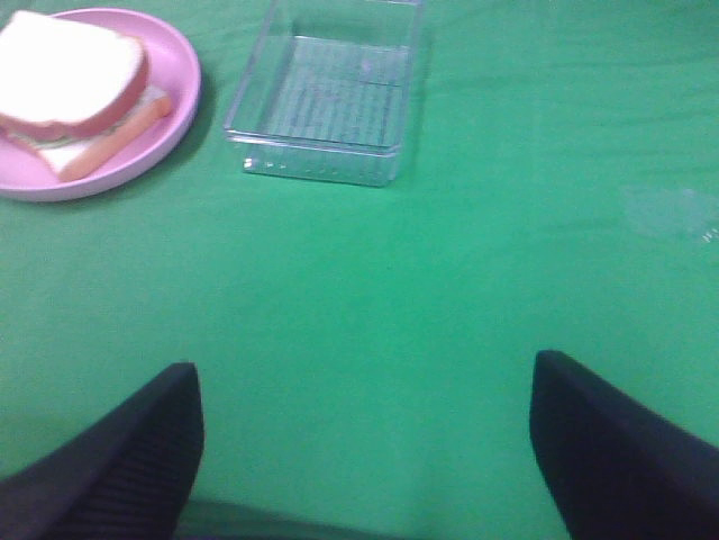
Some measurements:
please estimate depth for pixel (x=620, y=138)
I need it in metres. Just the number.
0.470
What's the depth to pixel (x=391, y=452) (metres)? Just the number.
0.333
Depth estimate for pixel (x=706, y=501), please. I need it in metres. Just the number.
0.066
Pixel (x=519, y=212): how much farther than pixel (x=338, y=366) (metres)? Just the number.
0.067
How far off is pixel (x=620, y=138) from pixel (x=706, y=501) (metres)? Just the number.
0.457
